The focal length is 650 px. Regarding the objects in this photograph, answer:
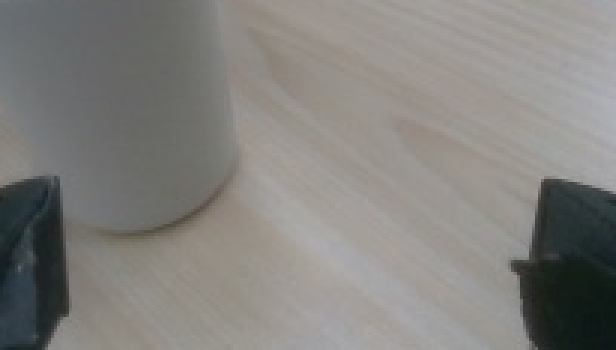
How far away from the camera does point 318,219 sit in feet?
0.71

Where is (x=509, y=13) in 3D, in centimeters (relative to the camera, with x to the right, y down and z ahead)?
(8.5, -6.9, 28.8)

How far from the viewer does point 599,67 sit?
261mm

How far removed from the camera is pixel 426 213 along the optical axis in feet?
0.71

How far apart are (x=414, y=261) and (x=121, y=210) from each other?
9.3 centimetres

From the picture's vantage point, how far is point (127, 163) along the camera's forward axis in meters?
0.19

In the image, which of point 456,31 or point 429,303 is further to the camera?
point 456,31

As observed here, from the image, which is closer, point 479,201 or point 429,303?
point 429,303

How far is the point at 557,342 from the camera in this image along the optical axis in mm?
95

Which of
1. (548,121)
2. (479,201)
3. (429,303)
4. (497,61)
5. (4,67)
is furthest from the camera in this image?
(497,61)

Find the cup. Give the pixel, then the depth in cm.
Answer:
(91,67), 15.9 cm

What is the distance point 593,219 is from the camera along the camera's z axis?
8.8 centimetres

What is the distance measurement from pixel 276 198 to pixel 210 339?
5.6cm

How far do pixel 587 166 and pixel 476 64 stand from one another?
0.06 meters

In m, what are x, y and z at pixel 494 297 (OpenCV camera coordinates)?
(0.053, 0.035, 0.195)

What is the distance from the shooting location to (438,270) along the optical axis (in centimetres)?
20.2

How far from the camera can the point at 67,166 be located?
0.19m

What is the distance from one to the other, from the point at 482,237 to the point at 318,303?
5.6 cm
